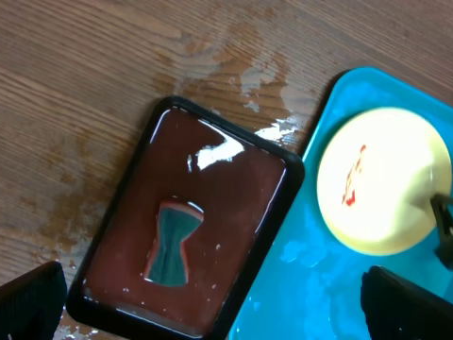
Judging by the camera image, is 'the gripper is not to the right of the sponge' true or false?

false

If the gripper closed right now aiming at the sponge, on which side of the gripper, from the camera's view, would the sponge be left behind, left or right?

left

